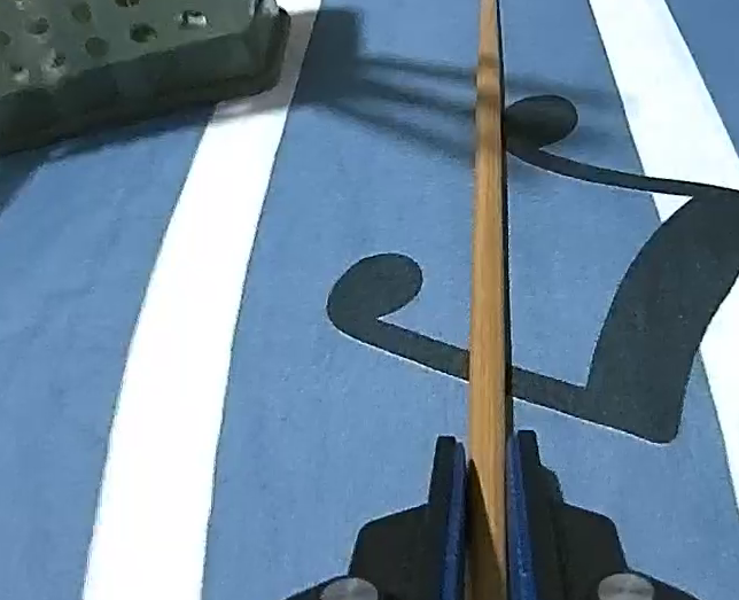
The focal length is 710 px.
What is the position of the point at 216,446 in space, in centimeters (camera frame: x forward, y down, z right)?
(14.7, 3.1, -3.3)

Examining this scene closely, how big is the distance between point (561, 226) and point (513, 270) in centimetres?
1.8

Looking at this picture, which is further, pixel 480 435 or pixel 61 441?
pixel 61 441

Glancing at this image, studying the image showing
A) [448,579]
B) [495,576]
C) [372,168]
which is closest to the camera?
[448,579]

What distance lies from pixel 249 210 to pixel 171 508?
8.5 centimetres

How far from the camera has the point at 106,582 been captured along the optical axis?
132mm

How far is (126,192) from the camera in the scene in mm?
211

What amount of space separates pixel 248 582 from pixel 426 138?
12.7cm

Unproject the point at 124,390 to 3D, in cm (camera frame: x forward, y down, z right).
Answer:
(16.2, 2.1, -5.9)

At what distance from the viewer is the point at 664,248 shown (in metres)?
0.154

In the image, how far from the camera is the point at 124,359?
16.8 cm

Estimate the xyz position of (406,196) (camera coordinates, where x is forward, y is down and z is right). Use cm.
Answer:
(18.2, -2.7, 0.9)

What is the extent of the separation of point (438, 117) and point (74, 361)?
122mm

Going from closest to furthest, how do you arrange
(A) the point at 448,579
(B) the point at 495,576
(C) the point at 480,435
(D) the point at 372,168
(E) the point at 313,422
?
(A) the point at 448,579 < (B) the point at 495,576 < (C) the point at 480,435 < (E) the point at 313,422 < (D) the point at 372,168

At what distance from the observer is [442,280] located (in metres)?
0.162

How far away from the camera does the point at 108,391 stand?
16.2 centimetres

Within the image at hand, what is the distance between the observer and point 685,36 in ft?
0.679

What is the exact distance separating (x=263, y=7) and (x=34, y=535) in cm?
18.0

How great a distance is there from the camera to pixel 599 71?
202 mm

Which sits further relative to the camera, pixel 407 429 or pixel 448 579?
pixel 407 429

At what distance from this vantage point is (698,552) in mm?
110

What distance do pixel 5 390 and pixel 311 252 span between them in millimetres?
91

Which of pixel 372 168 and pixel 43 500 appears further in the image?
pixel 372 168
